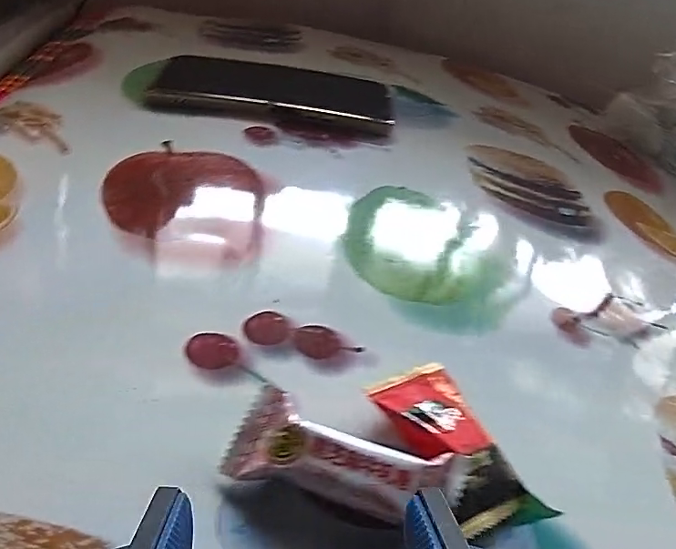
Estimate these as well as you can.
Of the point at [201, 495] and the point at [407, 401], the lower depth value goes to the point at [201, 495].
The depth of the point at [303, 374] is 0.209 metres.
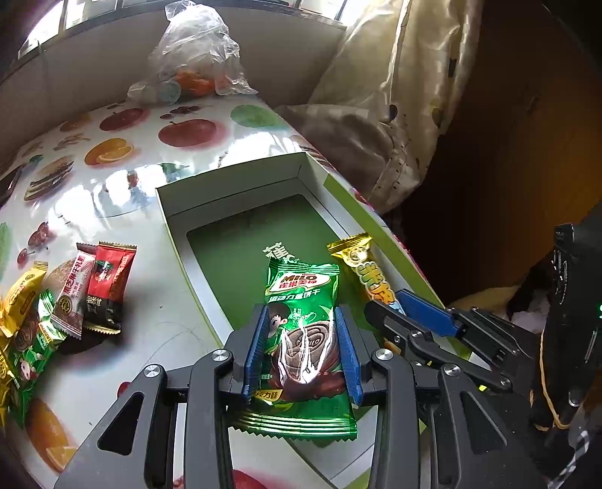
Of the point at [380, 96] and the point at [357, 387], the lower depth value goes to the point at [357, 387].
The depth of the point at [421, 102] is 0.413 metres.
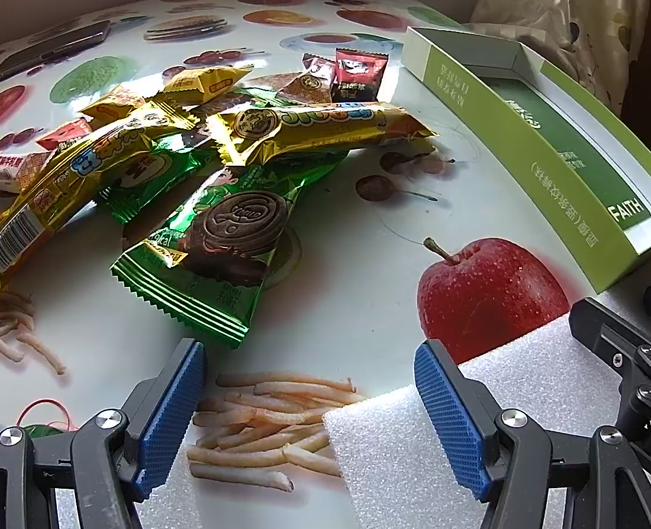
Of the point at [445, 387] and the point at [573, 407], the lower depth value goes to the point at [445, 387].
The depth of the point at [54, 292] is 0.128 metres.
